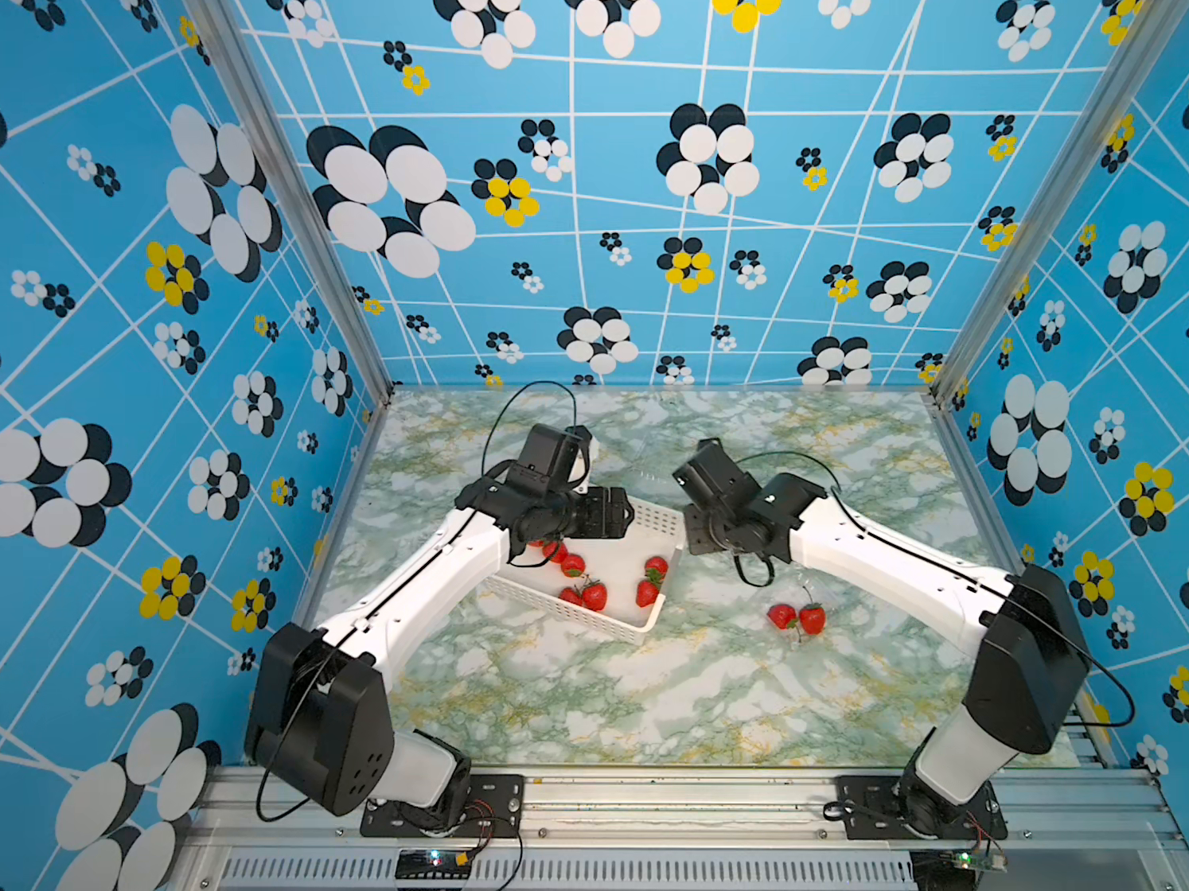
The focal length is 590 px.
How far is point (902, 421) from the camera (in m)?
1.176
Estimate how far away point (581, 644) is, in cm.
89.4
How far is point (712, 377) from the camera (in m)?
1.255
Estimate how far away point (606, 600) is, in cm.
92.5
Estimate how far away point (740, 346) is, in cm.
119.9
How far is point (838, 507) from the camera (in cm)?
56.6
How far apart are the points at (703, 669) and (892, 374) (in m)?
0.761
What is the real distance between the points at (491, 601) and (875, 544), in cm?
62.2
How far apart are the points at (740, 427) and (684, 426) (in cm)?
11.3
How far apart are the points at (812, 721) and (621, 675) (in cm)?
27.5
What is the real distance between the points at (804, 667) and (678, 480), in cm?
40.3
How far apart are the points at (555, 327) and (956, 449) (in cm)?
83.7
